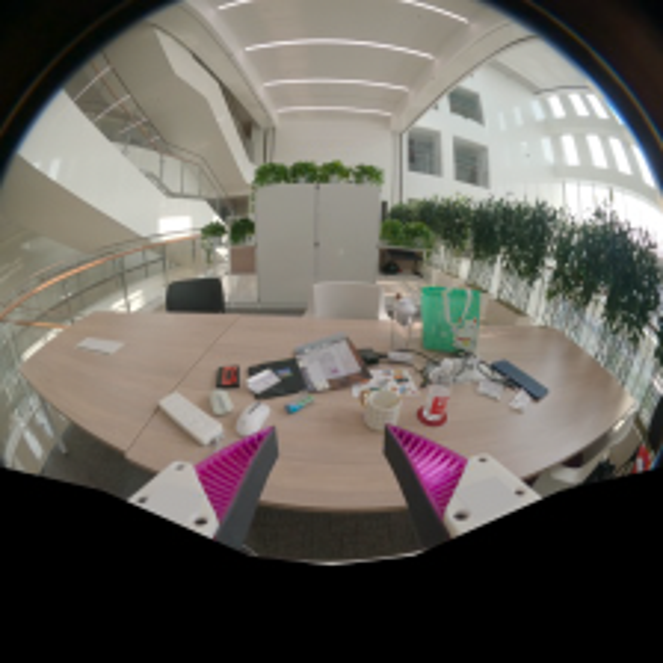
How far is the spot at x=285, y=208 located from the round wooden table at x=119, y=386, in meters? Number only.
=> 2.79
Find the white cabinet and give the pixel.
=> x=321, y=238
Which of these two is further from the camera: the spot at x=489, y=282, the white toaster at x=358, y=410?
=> No white toaster in view
